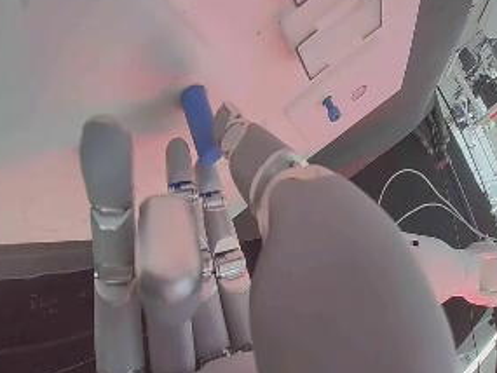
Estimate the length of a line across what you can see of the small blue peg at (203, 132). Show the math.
Actual span ≈ 4.6 cm
Edge pixels: (189, 86), (213, 164)
Apparent span = √((213 − 189)² + (164 − 86)²) = 82 px
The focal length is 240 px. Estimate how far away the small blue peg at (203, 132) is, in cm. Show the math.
Depth = focal length × actual span / apparent span = 240 × 4.6 / 82 = 13.5 cm
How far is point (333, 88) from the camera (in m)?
0.23
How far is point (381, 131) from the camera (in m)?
0.46
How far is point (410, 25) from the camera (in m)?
0.19
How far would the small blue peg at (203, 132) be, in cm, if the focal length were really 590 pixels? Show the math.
Depth = focal length × actual span / apparent span = 590 × 4.6 / 82 = 33.1 cm
